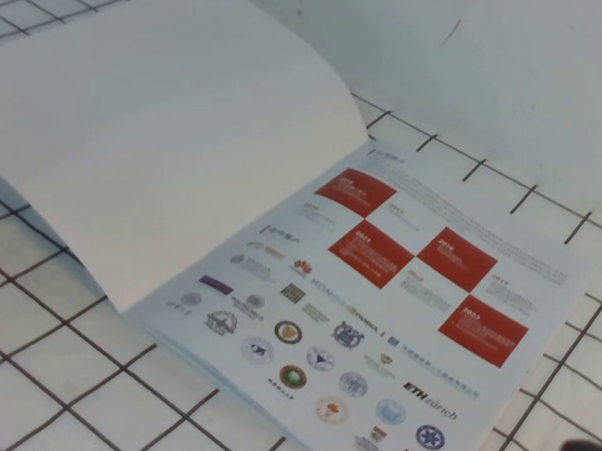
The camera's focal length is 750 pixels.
Measure the width of the book from the image. Give it in m.
roughly 0.407 m
Looking at this photo, what's the depth of the page? Give it in m.
roughly 0.519 m
